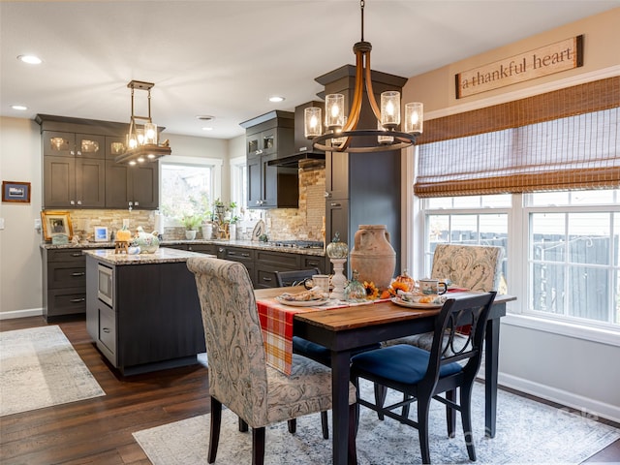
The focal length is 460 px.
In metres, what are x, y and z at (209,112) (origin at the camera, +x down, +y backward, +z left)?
(-1.42, -5.52, 1.19)

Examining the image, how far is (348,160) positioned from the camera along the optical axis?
3.95 metres

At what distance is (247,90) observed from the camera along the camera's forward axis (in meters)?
4.59

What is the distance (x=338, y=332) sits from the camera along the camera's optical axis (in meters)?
1.84

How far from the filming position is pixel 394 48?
3.47m

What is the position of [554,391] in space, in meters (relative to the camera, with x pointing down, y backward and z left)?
(1.06, -3.09, -1.63)

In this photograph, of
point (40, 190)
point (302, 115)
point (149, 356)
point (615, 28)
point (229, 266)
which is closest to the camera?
point (229, 266)

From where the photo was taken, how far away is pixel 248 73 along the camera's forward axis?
13.3 feet

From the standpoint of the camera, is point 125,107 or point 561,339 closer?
point 561,339

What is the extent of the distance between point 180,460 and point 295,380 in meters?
0.83

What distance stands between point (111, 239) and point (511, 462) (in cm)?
548

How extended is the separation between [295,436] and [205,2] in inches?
101

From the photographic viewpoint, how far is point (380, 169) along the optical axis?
4.13 m

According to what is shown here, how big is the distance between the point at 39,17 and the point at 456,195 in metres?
3.20

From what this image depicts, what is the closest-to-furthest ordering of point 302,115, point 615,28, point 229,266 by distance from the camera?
point 229,266 < point 615,28 < point 302,115

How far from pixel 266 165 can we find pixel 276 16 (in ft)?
9.66

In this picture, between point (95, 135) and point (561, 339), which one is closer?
point (561, 339)

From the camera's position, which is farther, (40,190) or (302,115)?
(40,190)

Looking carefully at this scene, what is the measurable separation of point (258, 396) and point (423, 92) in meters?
3.14

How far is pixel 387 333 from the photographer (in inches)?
78.7

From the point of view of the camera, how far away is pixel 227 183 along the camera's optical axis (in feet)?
24.1

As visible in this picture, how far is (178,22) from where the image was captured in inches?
119

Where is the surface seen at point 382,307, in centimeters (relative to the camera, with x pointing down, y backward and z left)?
(35, -218, -34)
